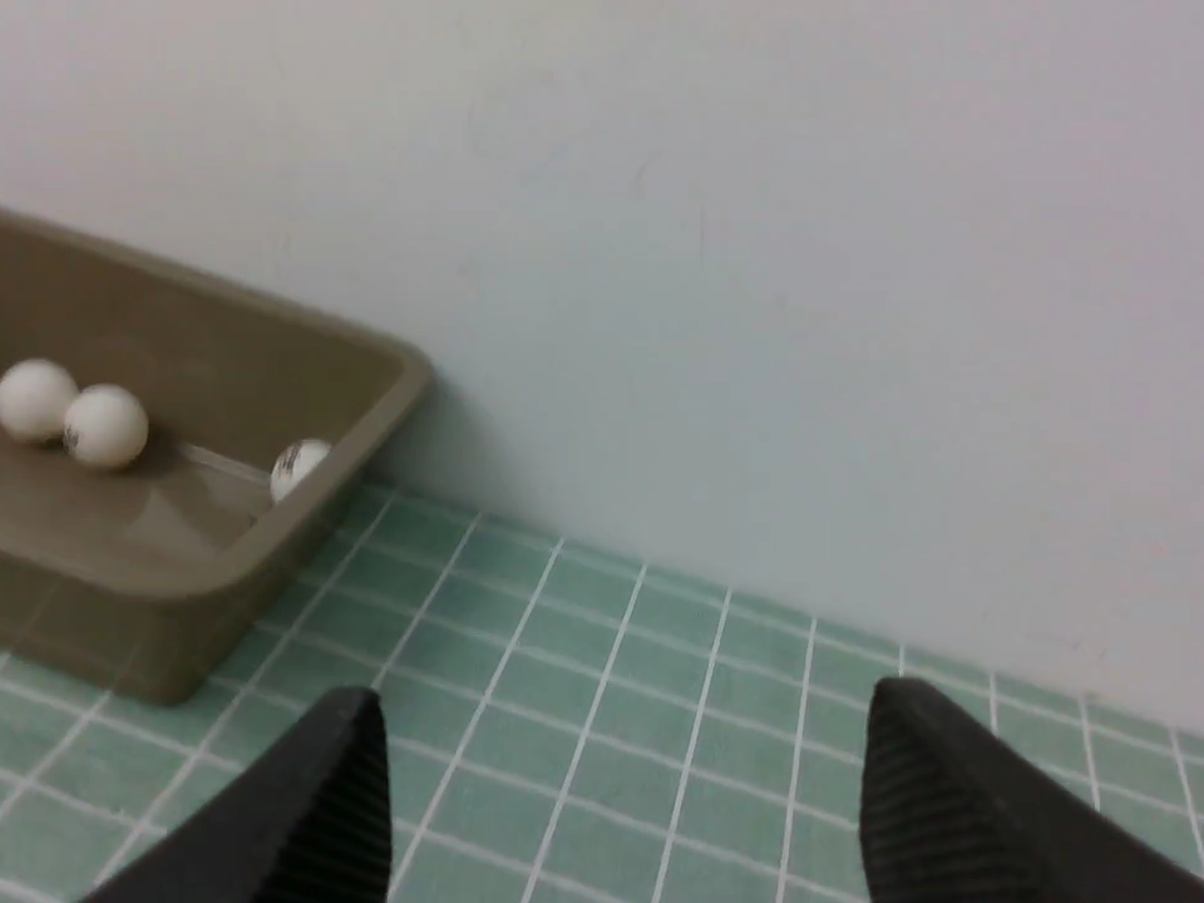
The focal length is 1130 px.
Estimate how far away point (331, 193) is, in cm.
56.8
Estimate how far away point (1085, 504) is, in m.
0.554
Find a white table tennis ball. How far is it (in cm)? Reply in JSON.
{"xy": [35, 393], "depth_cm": 58.3}
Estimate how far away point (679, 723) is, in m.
0.530
